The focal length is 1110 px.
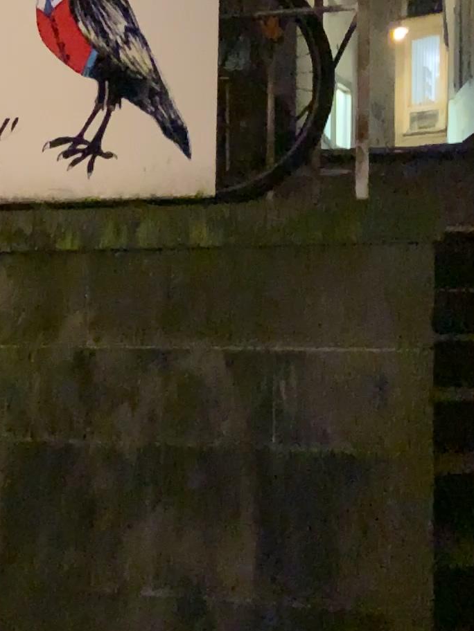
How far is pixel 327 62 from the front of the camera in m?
2.85

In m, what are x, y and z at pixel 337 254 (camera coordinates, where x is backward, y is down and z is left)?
(-2.52, -0.14, -0.23)

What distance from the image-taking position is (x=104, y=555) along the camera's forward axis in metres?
2.65

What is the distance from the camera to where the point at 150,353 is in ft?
8.58

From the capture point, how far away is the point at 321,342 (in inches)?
99.6

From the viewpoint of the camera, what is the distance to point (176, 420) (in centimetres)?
260

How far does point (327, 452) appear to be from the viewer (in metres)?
2.53

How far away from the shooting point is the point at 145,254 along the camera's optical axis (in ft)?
8.60

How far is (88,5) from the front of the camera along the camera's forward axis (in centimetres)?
272

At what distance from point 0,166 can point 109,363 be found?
58 cm

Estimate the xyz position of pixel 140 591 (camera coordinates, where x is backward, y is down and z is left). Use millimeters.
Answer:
(-2628, 663, 231)

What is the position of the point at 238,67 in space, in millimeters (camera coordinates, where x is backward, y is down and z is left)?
(-2806, -625, -4)

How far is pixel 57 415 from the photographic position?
2666 millimetres
